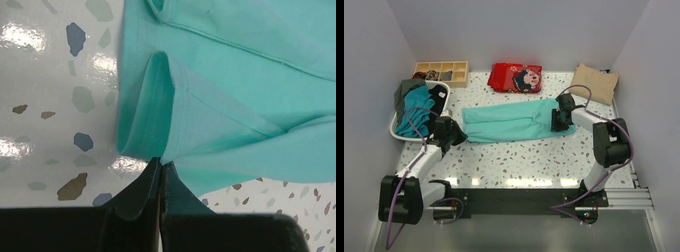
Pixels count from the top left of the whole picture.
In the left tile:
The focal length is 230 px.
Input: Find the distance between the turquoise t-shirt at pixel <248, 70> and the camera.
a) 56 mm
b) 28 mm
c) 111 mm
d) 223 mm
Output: d) 223 mm
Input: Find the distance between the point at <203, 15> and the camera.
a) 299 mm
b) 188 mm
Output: b) 188 mm
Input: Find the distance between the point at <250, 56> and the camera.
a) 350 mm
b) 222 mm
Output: b) 222 mm
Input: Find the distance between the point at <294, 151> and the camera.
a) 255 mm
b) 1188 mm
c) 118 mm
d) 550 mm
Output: a) 255 mm
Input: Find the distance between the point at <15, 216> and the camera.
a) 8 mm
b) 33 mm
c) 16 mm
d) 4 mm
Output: b) 33 mm
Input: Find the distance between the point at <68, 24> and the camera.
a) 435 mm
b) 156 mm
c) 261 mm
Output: b) 156 mm
